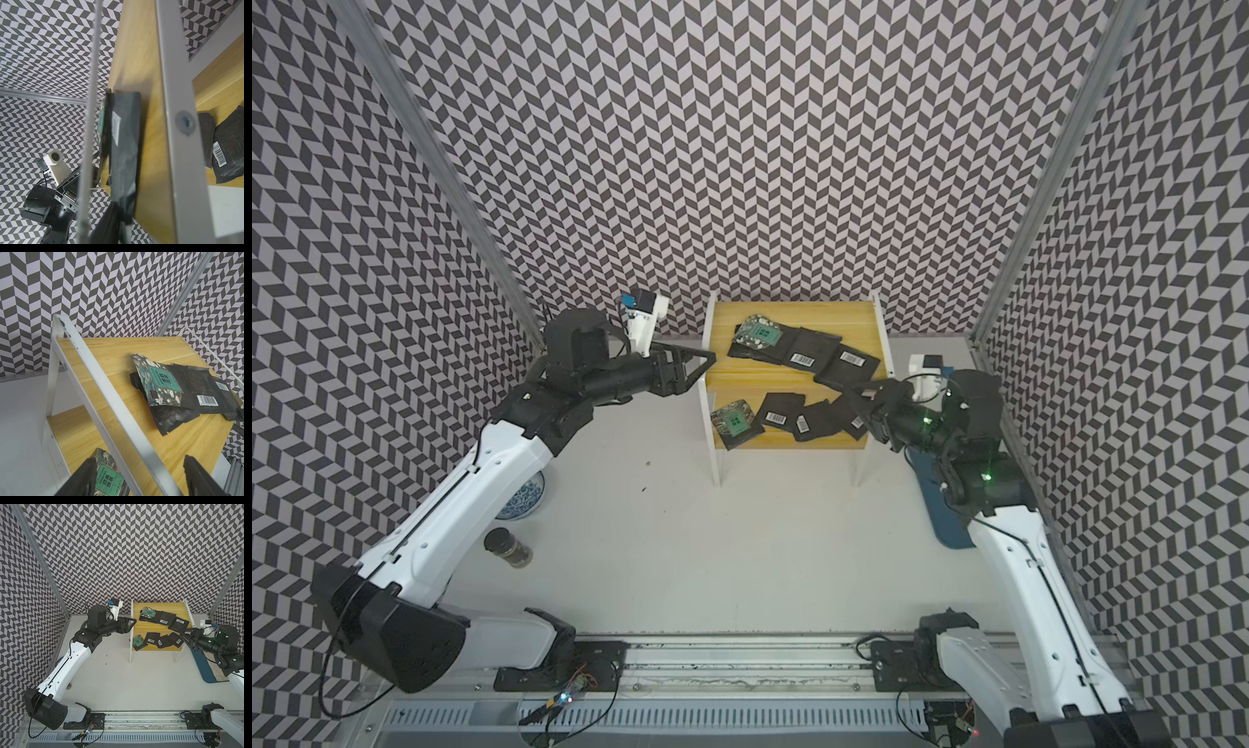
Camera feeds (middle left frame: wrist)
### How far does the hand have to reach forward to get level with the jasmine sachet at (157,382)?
Roughly 8.6 cm

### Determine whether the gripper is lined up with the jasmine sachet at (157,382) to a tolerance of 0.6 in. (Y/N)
N

